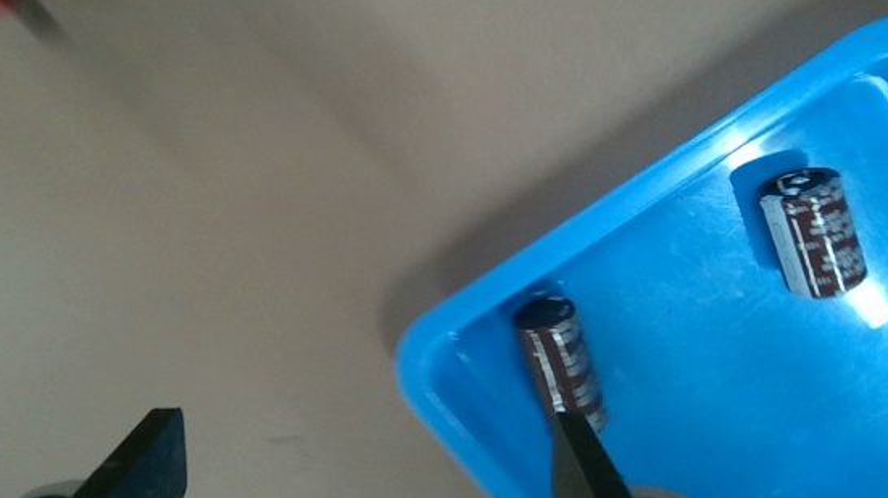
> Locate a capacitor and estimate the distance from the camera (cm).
(564,363), 27.2 cm
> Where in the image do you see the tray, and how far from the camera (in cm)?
(452,363), 30.3 cm
